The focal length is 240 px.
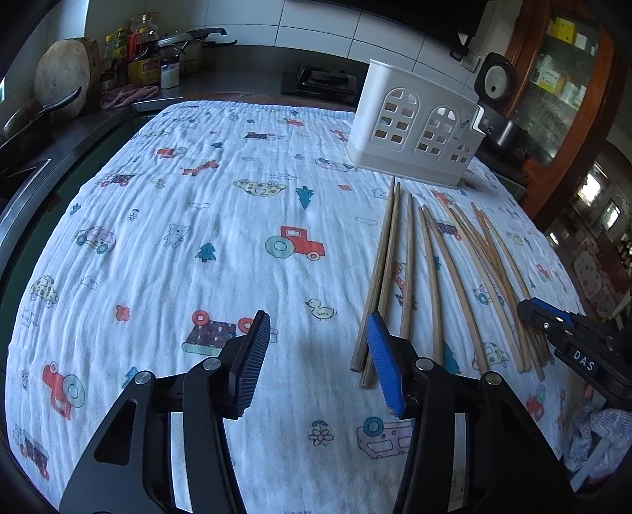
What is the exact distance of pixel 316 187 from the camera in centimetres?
24.8

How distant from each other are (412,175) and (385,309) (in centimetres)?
22.6

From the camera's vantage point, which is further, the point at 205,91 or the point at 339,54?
the point at 339,54

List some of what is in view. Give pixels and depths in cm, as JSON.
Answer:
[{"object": "holder", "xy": [415, 126], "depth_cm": 25.8}, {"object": "cloth", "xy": [221, 221], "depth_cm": 19.2}]

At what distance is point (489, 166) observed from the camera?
725 millimetres

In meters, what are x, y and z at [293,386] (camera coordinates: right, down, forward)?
(-0.014, 0.074, 0.123)

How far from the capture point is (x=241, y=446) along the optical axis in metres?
0.093

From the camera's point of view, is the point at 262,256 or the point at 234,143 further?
the point at 234,143

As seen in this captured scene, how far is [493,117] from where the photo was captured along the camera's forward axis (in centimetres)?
73.4

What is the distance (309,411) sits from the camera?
4.54 inches

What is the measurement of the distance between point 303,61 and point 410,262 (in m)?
1.056

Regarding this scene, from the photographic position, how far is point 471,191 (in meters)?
0.363

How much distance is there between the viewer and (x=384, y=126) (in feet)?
0.857

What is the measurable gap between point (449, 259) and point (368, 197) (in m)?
0.107

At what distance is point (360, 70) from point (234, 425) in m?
1.224

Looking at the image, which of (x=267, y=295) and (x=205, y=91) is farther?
(x=205, y=91)

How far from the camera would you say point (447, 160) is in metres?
0.299

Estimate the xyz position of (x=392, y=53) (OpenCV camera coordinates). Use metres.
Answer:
(0.341, -0.938, 0.806)
